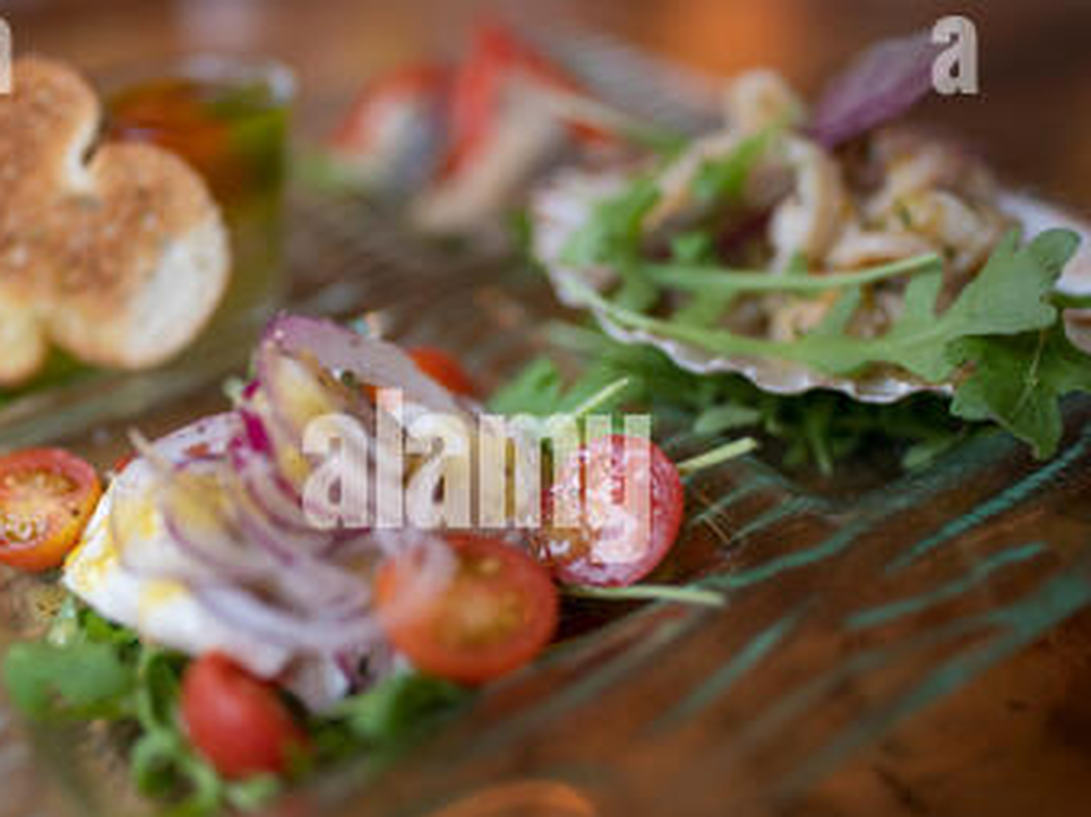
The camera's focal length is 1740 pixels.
the cherry tomato half at (471, 612) width - 2.5 centimetres
true distance the scallop shell at (790, 377) to the cherry tomato half at (471, 612) - 8.8 centimetres
length estimate for the appetizer portion at (310, 567) - 11.0 centimetres
